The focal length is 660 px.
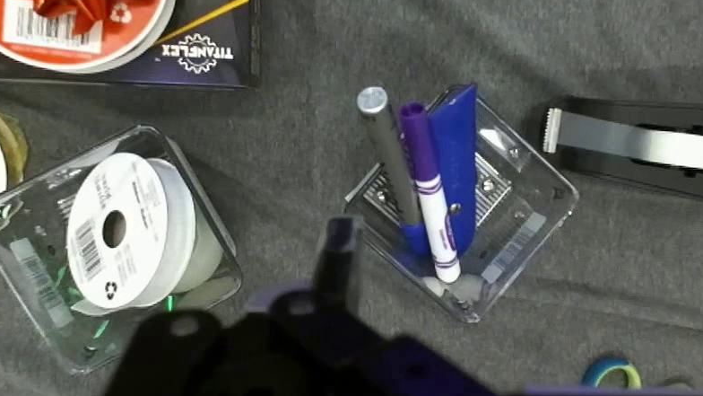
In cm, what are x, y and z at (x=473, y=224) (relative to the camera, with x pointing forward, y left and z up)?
(41.2, -7.8, -1.7)

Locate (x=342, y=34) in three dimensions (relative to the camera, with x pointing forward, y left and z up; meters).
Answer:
(0.421, 0.006, 0.105)

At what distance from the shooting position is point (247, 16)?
35.9 centimetres

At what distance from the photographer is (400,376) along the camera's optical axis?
0.295 feet

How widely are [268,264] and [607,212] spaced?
0.23 meters

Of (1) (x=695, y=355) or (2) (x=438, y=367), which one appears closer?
(2) (x=438, y=367)

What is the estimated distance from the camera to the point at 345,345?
0.10 meters

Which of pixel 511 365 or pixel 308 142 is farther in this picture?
pixel 511 365

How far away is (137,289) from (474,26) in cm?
25.6

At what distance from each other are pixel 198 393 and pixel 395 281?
0.35m

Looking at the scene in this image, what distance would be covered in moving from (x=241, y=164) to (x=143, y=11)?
0.12 meters

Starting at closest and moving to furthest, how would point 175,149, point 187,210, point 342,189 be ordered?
point 187,210, point 175,149, point 342,189

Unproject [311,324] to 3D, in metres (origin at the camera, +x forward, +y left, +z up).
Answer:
(0.111, 0.006, -0.021)

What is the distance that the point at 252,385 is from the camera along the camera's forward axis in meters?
0.11

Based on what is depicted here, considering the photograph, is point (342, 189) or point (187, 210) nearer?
point (187, 210)

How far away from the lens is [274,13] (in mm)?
415

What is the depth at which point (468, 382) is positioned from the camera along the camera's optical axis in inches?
3.48

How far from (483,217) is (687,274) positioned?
0.16 metres

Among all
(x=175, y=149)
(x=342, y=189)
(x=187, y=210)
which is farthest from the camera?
(x=342, y=189)

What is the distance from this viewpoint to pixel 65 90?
1.341 ft

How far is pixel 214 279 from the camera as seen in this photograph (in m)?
0.37

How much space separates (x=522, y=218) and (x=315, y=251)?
0.14 meters

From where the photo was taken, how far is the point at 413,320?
0.45 metres
